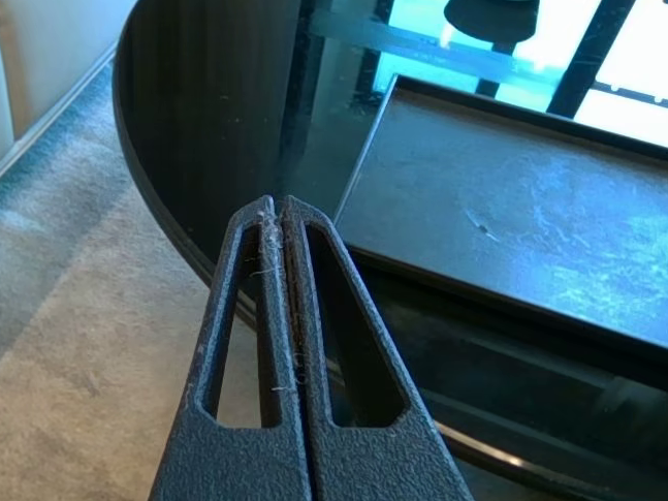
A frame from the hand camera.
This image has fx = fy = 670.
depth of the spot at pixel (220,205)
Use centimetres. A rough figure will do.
53 centimetres
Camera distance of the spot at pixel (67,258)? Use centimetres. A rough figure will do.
104 centimetres
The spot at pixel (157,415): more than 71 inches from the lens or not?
no
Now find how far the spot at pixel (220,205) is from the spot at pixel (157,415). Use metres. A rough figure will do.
0.46 metres
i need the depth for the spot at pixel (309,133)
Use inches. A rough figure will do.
24 inches
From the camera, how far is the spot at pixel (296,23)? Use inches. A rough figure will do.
30 inches
